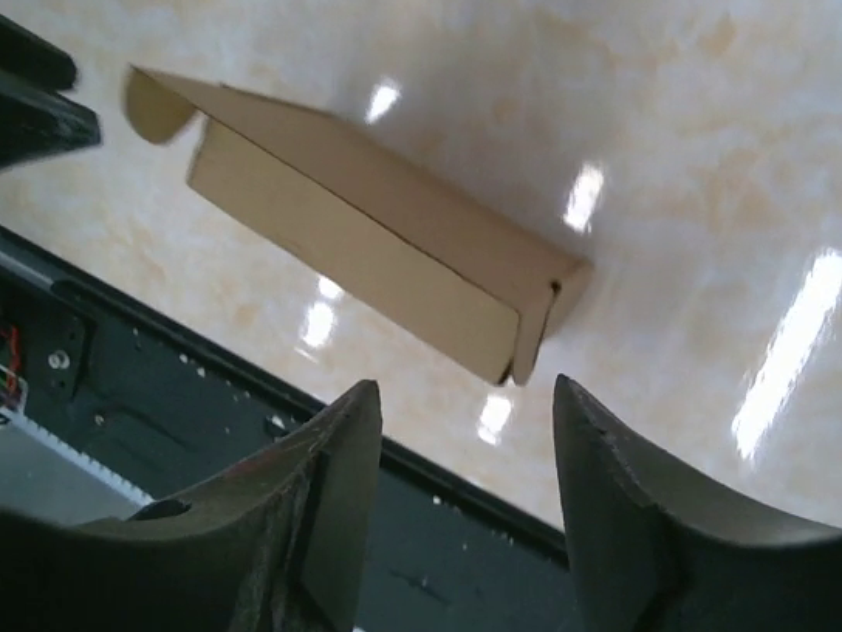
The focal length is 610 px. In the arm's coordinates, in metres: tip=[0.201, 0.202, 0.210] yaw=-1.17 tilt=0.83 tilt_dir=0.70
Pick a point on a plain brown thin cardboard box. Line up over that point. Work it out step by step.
Plain brown thin cardboard box: pixel (254, 168)
Where the gripper would land: (538, 340)
Offset right in the image ≈ -0.133 m
Offset up in the image ≈ 0.070 m
Image right, in the arm's axes = (cos(yaw), sin(yaw)) = (cos(-1.17), sin(-1.17)) = (0.390, -0.921)
Image up, in the arm's axes = (-sin(yaw), cos(yaw)) = (0.921, 0.390)
Move = offset right * image right + offset up * image up = -0.133 * (0.390, -0.921) + 0.070 * (0.921, 0.390) = (0.013, 0.150) m
Target = tip + move = (0.201, 0.202) + (0.013, 0.150) = (0.214, 0.352) m
Distance to move = sqrt(0.013^2 + 0.150^2) = 0.151 m
Lined up before the move (within 0.02 m)? 0.151 >= 0.02, so no
